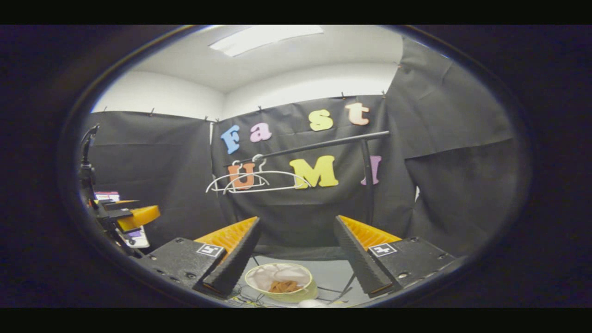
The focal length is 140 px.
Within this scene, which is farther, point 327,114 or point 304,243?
point 304,243

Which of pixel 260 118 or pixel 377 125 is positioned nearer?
pixel 377 125

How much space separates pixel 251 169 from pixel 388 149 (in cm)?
106.4

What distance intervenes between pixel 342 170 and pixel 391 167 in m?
0.369

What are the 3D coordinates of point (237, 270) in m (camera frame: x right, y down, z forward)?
(-0.041, 0.073, 0.067)

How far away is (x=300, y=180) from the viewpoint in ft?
3.437

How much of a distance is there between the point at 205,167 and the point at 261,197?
606 mm

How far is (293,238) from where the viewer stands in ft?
3.900

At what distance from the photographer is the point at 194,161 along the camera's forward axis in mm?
937

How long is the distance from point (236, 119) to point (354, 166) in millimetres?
1105

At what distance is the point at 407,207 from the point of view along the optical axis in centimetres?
76.1

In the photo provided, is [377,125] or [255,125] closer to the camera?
[377,125]

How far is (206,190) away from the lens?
1.013 m

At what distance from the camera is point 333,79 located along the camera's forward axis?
85.9cm

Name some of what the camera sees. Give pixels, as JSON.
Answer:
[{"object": "round laundry hamper", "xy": [309, 291]}, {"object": "thin black post", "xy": [367, 180]}, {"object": "orange-brown garment", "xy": [284, 287]}, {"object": "black rail", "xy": [319, 145]}]

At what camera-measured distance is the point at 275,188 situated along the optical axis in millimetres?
1106

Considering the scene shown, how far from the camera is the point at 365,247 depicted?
79 millimetres

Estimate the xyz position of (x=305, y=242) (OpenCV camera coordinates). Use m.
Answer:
(0.080, 0.673, 1.160)
